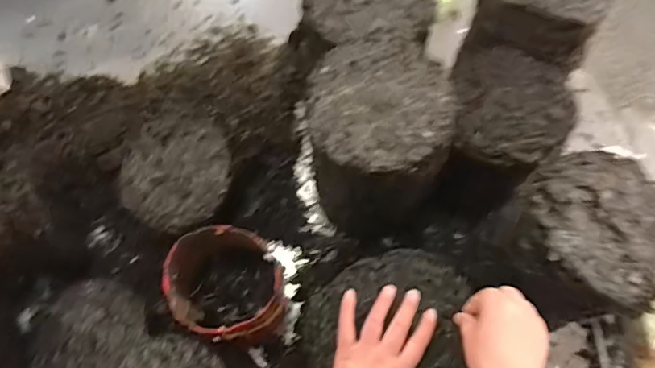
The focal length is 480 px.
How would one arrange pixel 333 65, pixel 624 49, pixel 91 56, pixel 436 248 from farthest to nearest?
pixel 624 49 > pixel 91 56 > pixel 436 248 > pixel 333 65

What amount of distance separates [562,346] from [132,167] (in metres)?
0.806

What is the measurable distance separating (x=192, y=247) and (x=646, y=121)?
1.514 metres

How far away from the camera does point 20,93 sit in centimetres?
97.6

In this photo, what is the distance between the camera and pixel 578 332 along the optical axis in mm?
830

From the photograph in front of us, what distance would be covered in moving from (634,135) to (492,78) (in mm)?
1129

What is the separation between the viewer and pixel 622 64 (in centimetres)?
179.5

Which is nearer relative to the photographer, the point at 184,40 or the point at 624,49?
the point at 184,40

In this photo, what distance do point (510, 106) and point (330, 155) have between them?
1.016ft

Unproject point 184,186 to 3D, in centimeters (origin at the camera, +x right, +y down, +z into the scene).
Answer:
(-24.3, 0.5, 82.5)

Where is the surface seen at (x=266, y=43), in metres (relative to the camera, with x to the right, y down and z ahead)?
(-0.133, -0.305, 1.066)

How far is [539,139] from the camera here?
715mm

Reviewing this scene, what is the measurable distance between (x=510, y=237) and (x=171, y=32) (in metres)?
0.825

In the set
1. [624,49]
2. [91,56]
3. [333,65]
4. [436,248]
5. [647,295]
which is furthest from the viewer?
[624,49]

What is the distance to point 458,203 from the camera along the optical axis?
0.901 meters

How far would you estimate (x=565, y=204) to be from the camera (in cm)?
57.8

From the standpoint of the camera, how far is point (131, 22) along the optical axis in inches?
42.30

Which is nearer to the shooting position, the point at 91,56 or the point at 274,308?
the point at 274,308

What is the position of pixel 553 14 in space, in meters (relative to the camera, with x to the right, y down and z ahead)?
(0.331, -0.247, 0.713)

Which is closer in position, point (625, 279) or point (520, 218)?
point (625, 279)

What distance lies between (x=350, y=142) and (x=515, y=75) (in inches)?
12.55

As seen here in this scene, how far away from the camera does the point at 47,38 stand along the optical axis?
1.045m

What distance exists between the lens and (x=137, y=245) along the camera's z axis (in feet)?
2.921
